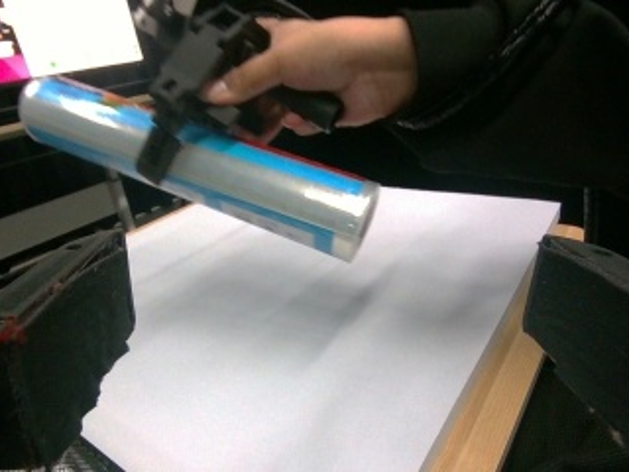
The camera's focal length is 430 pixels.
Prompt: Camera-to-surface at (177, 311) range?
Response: 0.419 meters

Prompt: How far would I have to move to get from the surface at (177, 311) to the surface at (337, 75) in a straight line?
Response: 0.275 meters

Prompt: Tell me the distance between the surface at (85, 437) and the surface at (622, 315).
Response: 0.325 meters

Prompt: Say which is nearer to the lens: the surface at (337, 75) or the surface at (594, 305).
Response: the surface at (594, 305)

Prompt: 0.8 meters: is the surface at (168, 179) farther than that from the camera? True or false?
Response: false

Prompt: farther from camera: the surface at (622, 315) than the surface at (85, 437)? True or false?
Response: false

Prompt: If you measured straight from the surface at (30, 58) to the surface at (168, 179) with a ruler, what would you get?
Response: 1.775 meters

